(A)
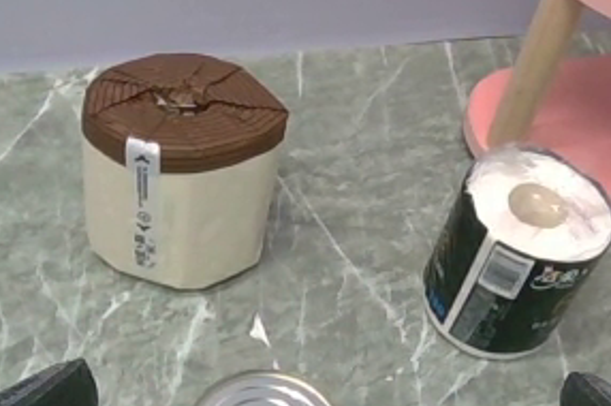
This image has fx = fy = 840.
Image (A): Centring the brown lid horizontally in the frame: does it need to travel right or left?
Right
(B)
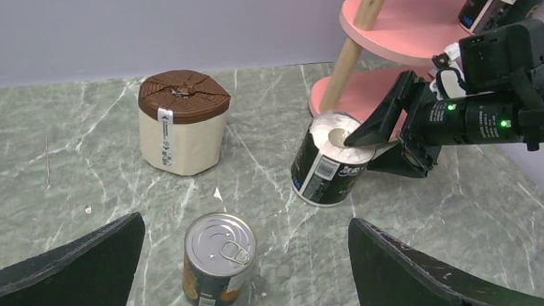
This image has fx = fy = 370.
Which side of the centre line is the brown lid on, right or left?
Left
